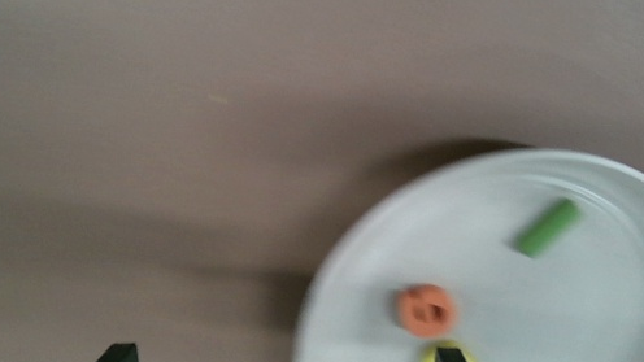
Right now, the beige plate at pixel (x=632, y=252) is seventeen centimetres from the gripper tips.
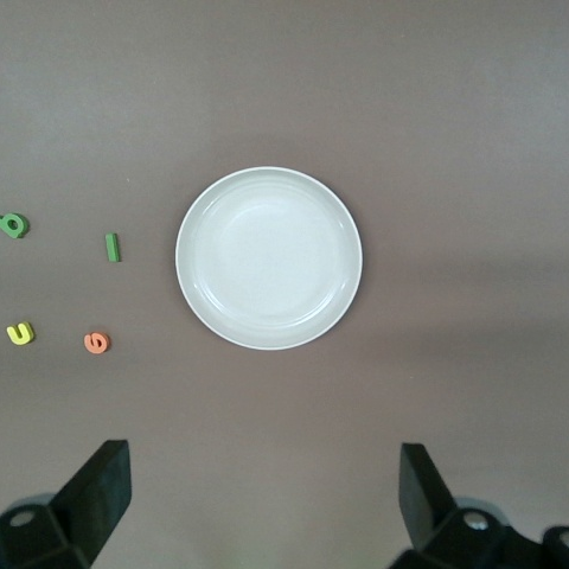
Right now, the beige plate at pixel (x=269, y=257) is thirty-six centimetres from the gripper tips.
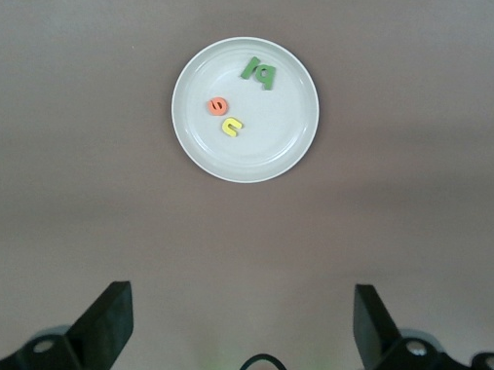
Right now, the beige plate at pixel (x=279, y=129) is thirty-nine centimetres from the gripper tips.
